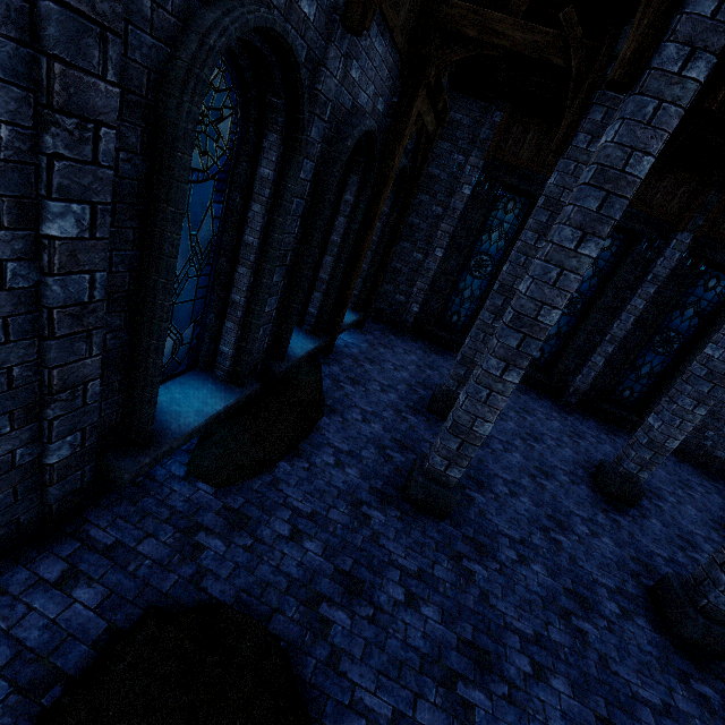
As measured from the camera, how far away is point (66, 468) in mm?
3232

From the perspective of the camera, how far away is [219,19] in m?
2.57

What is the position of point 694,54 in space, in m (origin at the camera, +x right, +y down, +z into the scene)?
(2.93, -2.71, 3.20)

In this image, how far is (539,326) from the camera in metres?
4.23

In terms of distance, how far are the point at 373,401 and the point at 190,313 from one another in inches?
166

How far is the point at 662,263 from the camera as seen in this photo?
10102 millimetres

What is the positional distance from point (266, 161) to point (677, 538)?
9.93m

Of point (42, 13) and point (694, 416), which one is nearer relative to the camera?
point (42, 13)

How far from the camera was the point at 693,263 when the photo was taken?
10117 millimetres

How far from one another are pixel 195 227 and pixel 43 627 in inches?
151

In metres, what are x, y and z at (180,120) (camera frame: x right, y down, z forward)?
(-1.31, -1.74, 2.61)

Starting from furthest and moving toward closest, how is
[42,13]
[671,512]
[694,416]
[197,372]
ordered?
1. [671,512]
2. [694,416]
3. [197,372]
4. [42,13]

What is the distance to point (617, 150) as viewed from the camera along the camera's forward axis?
3557mm

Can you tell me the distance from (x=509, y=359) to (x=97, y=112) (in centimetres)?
435

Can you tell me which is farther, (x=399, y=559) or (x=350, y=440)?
(x=350, y=440)

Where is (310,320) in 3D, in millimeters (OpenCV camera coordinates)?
(-1127, -929, 7926)

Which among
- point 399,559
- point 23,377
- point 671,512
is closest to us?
point 23,377

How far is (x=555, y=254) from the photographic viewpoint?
3.97 metres

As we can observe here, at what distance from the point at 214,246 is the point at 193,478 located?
9.51 feet

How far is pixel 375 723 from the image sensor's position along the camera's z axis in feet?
9.95

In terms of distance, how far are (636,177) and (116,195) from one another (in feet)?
15.2

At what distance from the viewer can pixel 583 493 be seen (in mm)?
7520
